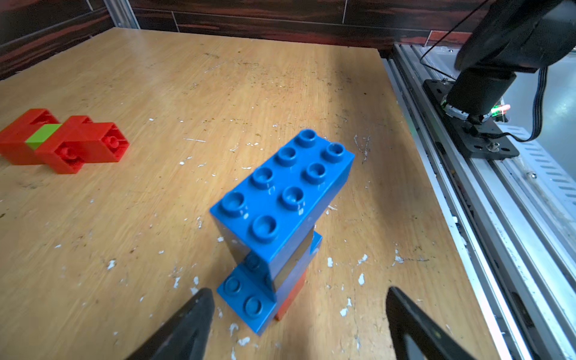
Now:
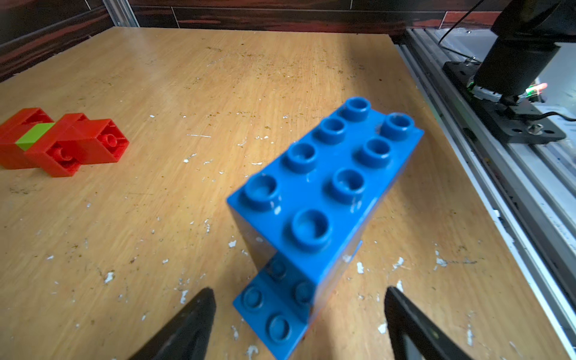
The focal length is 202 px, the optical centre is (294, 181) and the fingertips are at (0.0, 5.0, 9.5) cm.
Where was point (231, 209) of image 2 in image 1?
[212, 216]
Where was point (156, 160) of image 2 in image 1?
[155, 161]
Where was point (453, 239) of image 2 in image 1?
[411, 240]
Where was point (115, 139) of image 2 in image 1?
[117, 141]
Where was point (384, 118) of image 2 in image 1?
[326, 146]
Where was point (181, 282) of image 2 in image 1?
[175, 270]
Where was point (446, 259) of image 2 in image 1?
[404, 257]
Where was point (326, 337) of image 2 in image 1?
[298, 318]
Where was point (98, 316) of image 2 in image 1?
[102, 297]
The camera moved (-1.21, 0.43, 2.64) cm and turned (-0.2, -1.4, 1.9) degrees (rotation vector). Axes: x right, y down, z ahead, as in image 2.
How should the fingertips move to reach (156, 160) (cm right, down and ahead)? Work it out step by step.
In image 1: (155, 161)
Lens distortion: small
Without the rotation = (155, 161) rotated by (0.2, 1.4, -1.9) degrees = (162, 165)
Shift in x = 162 - 156 = 6 px, too small to triangulate
Depth by eye: about 22.6 cm
Right of the camera = (x - centre x) * depth / focal length = (156 - 294) * 22.6 / 202 = -15.4 cm
Down from the camera = (y - centre y) * depth / focal length = (160 - 181) * 22.6 / 202 = -2.3 cm
From the fingertips = (right, down, depth) - fingertips = (-15.4, -2.3, 22.6) - (0.0, 5.0, 9.5) = (-15.4, -7.3, 13.1) cm
Would the fingertips close on that exact spot? no
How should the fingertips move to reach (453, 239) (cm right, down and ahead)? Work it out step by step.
In image 1: (411, 240)
Lens distortion: small
Without the rotation = (411, 240) rotated by (0.2, 1.4, -1.9) degrees = (419, 236)
Shift in x = 419 - 453 = -34 px
Pixels from centre = 419 - 294 = 125 px
Depth = (focal length * move right - pixels from centre * move ahead) / shift = (202 * (-1.21) - 125 * 2.64) / (-34) = (-244.42 - 330) / (-34) = -574.42 / (-34) = 16.9 cm
Right of the camera: about 13.3 cm
Down from the camera: about 4.5 cm
From the fingertips = (right, down, depth) - fingertips = (13.3, 4.5, 16.9) - (0.0, 5.0, 9.5) = (13.3, -0.5, 7.4) cm
Would the fingertips close on that exact spot? no
